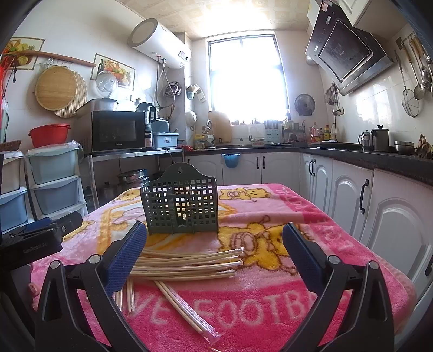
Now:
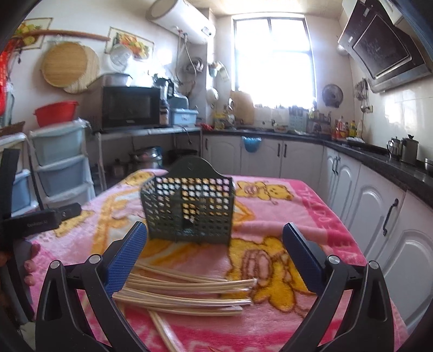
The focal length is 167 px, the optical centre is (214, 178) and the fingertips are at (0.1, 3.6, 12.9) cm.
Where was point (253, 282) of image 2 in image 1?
[241, 251]
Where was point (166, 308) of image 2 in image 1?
[171, 276]
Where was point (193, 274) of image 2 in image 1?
[190, 252]
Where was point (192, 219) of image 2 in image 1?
[184, 216]
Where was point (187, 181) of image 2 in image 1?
[178, 184]
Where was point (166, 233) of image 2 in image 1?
[164, 227]
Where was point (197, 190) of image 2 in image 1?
[187, 190]
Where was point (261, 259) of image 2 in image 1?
[246, 237]
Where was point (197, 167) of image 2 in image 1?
[185, 171]
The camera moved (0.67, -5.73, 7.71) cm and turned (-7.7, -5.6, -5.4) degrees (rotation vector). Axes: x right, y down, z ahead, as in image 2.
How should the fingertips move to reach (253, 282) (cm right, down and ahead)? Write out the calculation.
In image 1: (241, 251)
Lens distortion: too large to triangulate
Depth ≈ 21.0 cm
Right of the camera ≈ 5.8 cm
Down from the camera ≈ 15.7 cm
Offset = (right, down, depth) - fingertips = (5.8, 15.7, 21.0) - (0.1, 3.6, 12.9) = (5.7, 12.1, 8.1) cm
Is that point where the fingertips would close? no
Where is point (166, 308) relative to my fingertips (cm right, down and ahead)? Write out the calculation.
In image 1: (171, 276)
Lens distortion: too large to triangulate
Depth ≈ 16.3 cm
Right of the camera ≈ -6.4 cm
Down from the camera ≈ 17.2 cm
Offset = (right, down, depth) - fingertips = (-6.4, 17.2, 16.3) - (0.1, 3.6, 12.9) = (-6.5, 13.6, 3.4) cm
Is that point where the fingertips would close? no
